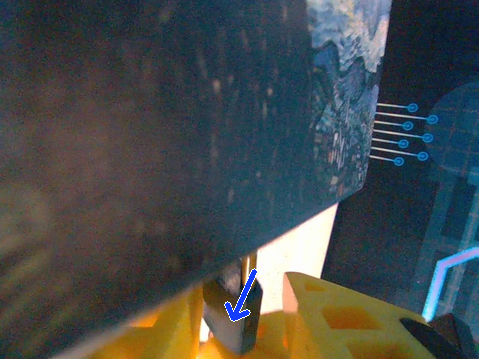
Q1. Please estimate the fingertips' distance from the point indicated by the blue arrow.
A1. 0.4 inches

